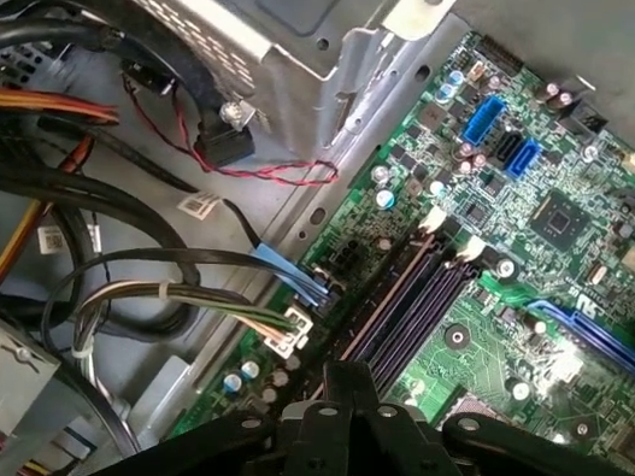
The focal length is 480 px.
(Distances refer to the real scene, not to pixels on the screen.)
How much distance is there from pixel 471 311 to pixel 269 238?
10.2 centimetres

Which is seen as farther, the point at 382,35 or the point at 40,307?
the point at 40,307

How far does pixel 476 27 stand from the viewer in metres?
0.22

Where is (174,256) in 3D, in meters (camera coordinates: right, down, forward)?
(-0.055, 0.007, 0.183)

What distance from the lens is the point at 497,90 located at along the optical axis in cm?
21.8

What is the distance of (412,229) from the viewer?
217mm

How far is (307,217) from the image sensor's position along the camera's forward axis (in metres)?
0.23

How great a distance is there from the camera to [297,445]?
96 millimetres

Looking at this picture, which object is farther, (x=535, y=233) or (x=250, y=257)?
(x=535, y=233)

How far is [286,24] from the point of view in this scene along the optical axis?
229 millimetres

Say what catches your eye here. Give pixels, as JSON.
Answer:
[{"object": "metal drive cage", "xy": [230, 7]}]

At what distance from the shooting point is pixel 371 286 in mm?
214

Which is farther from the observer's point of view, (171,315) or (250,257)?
(171,315)

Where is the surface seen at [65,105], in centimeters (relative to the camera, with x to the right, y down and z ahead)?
(-9.3, -4.9, 17.3)

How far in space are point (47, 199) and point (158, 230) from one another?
43 mm

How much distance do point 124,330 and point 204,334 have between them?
0.04 meters

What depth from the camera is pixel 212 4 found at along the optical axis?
84 mm

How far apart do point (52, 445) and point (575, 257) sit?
10.33 inches
